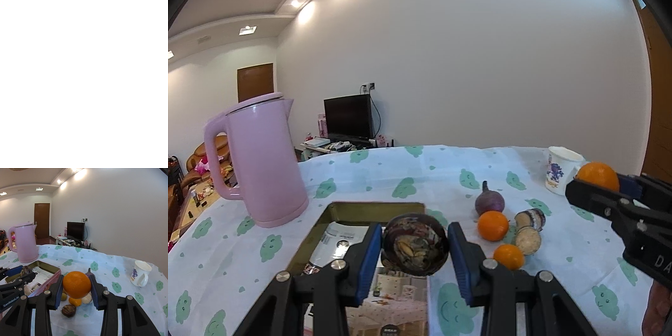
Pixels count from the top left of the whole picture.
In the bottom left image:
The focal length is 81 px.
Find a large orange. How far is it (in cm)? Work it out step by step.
Location: (77, 284)
Opposite edges: (65, 291), (88, 277)
Apparent size = sqrt((88 - 65)^2 + (291 - 277)^2) = 27 px
True size ≈ 3.4 cm
Distance from the camera = focal length * true size / apparent size = 81 * 3.4 / 27 = 10.2 cm
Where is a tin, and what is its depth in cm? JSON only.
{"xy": [48, 281], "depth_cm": 25.0}
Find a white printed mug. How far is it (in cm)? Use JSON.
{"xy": [140, 275], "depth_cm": 25.6}
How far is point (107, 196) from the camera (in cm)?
116.3
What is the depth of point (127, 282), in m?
0.306
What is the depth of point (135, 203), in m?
0.790
